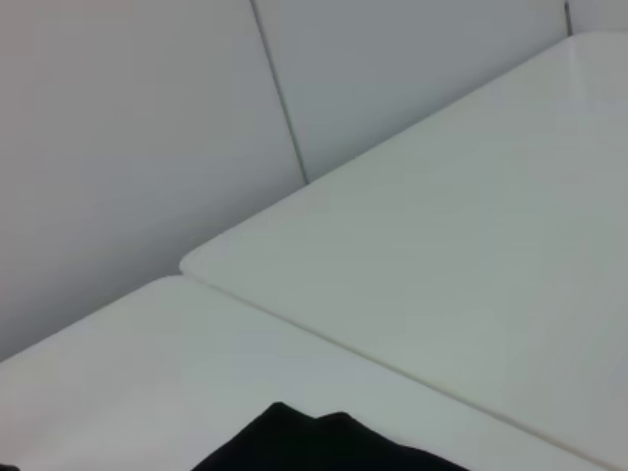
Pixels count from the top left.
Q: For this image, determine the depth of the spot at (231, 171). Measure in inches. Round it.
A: about 37 inches
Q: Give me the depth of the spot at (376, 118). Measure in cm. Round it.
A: about 103 centimeters
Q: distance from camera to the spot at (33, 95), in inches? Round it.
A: about 33 inches
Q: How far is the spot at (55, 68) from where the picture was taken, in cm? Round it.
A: about 83 centimeters
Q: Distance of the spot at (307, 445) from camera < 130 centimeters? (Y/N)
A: Y
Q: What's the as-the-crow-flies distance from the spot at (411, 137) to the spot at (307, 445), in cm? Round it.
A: about 51 centimeters
